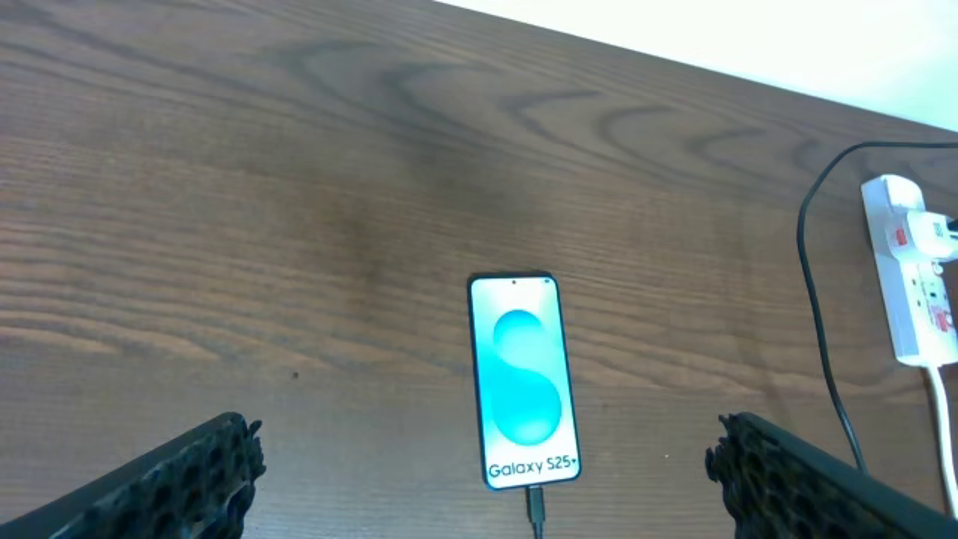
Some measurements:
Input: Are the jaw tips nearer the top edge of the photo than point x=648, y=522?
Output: yes
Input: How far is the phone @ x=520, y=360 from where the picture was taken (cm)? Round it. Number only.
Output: 37
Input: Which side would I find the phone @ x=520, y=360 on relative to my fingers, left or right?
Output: right
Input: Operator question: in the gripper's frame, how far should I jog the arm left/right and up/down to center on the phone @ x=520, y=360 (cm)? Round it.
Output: 3 to the right, 15 down
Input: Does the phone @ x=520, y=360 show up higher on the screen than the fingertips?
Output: yes
